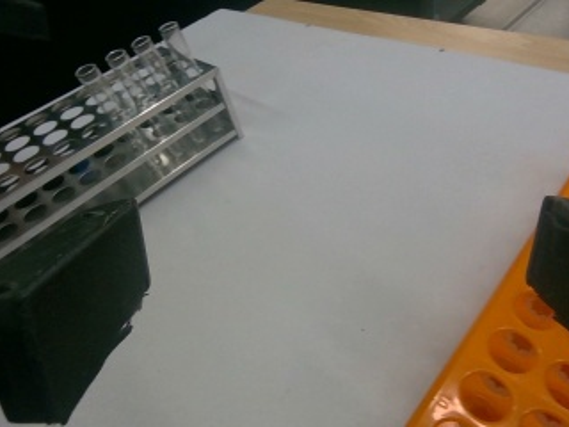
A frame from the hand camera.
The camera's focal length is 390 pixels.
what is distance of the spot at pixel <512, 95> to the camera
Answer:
Looks like 32.8 cm.
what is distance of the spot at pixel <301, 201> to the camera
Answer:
Looks like 30.1 cm.
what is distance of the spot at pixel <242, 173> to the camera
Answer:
Looks like 34.0 cm.
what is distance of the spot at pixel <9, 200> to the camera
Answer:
Looks like 26.9 cm.
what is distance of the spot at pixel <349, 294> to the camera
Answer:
Looks like 23.8 cm.
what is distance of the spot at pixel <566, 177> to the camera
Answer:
Looks like 25.7 cm.
